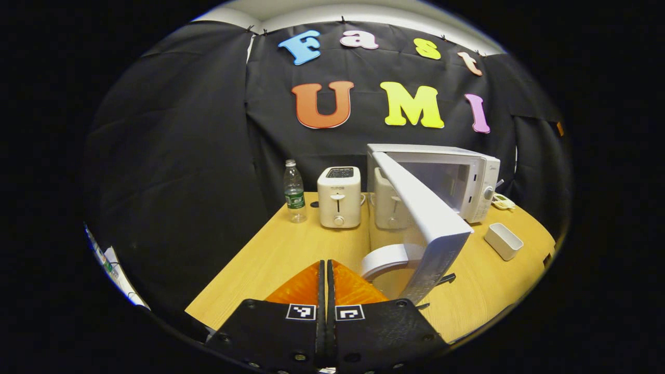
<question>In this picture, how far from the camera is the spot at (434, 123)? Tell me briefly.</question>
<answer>Estimated at 26.6 inches.</answer>
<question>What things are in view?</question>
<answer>A plastic bottle, a white toaster, an open microwave, a small white container, a wooden table, colorful letters on a black curtain, and gripper fingers.</answer>
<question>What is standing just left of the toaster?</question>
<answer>A clear plastic bottle.</answer>
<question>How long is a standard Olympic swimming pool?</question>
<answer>A standard Olympic swimming pool is 50 meters long.</answer>
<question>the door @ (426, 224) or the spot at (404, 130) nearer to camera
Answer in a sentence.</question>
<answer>The door @ (426, 224) is closest.</answer>
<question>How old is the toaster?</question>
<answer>Can't tell from the photo.</answer>
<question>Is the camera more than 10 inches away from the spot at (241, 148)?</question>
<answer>yes</answer>
